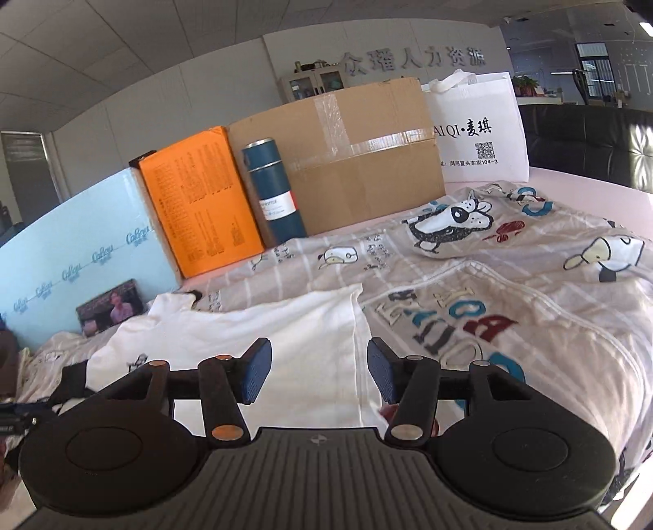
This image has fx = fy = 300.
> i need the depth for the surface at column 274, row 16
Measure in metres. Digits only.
2.669
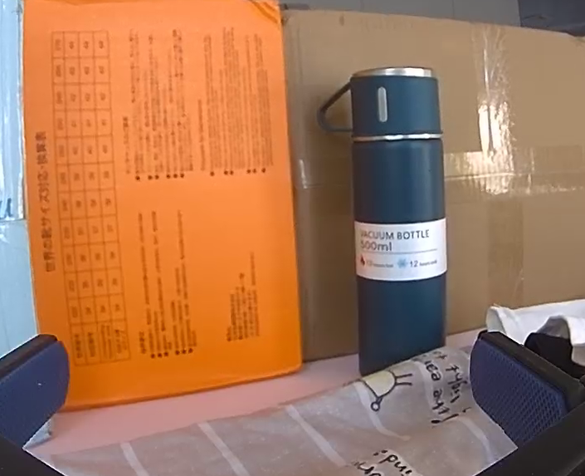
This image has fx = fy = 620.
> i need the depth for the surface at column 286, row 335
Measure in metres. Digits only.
0.459
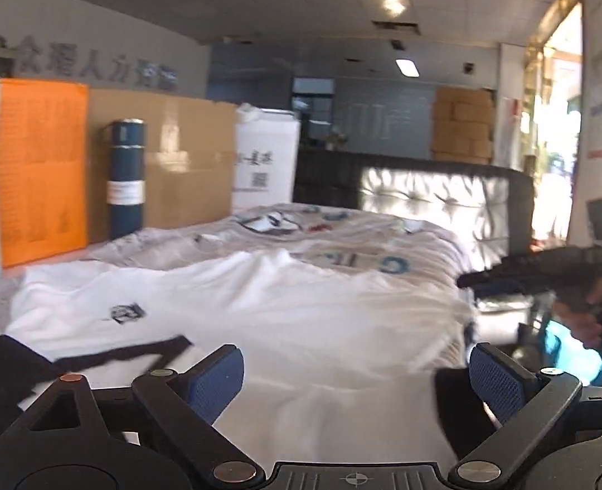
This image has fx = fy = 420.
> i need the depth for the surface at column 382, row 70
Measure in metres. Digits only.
5.410
